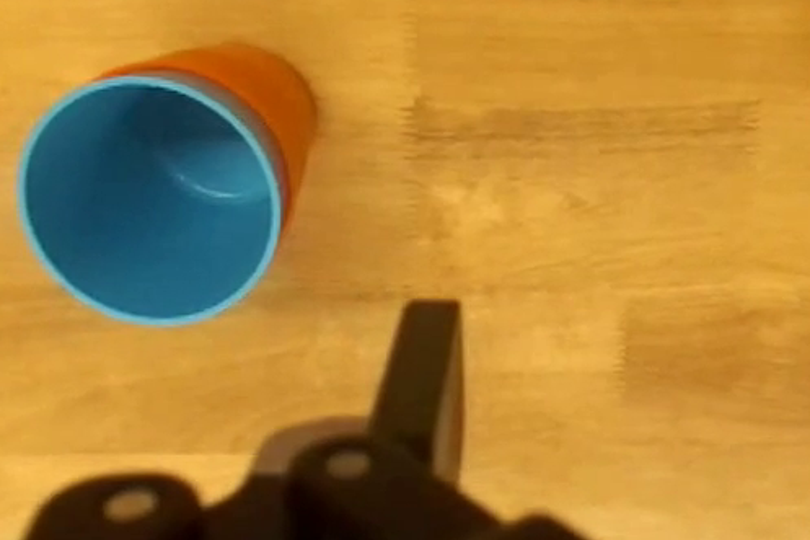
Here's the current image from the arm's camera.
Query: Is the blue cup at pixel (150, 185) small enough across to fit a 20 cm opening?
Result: Yes
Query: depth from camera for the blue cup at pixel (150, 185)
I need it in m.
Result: That's 0.428 m.
